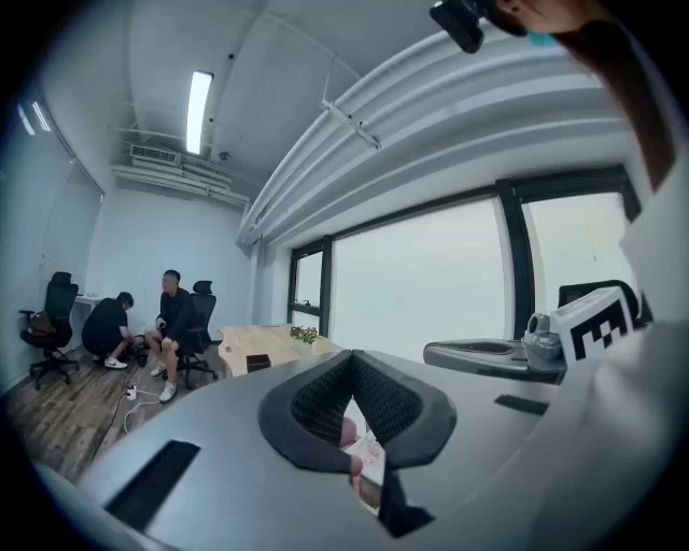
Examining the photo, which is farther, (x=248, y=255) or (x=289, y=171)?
(x=248, y=255)

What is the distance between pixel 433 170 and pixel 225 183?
10.304ft

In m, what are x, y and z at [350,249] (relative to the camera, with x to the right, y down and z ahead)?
(0.026, -0.261, 1.678)

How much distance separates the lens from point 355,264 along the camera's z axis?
160.0 cm

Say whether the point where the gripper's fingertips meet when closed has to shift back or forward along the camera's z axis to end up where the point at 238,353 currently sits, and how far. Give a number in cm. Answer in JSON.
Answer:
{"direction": "forward", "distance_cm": 67.3}

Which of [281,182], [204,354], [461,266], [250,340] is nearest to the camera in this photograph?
[461,266]

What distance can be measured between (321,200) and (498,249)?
1514 millimetres

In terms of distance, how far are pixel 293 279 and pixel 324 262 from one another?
32.37 inches

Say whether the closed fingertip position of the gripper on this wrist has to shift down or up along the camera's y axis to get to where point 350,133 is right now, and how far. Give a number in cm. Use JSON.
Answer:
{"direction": "up", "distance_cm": 87.7}

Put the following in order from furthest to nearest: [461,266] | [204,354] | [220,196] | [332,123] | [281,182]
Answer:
1. [220,196]
2. [204,354]
3. [281,182]
4. [461,266]
5. [332,123]

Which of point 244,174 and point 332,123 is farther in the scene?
point 244,174

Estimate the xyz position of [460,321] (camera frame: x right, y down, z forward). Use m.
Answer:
(0.714, 0.301, 0.896)

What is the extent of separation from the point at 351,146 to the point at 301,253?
165.1 cm

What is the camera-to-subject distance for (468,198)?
88.5 centimetres

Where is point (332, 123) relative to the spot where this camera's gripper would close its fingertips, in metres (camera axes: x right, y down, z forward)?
(-0.093, -0.860, 0.571)

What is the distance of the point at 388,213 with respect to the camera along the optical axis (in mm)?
1296

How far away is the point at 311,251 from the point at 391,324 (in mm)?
1362

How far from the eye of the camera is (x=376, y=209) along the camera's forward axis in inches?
48.45

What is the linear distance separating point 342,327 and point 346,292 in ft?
1.22

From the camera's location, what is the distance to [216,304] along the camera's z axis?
2.39m

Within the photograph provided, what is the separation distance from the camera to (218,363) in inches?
69.28

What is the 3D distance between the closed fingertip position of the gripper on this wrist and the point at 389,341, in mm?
1277

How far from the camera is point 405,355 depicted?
112.7cm

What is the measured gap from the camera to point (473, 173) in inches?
27.85

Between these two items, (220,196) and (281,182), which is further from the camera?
(220,196)

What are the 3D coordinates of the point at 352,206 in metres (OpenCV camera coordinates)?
(0.036, -0.533, 1.217)

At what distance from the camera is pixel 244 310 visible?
2.73m
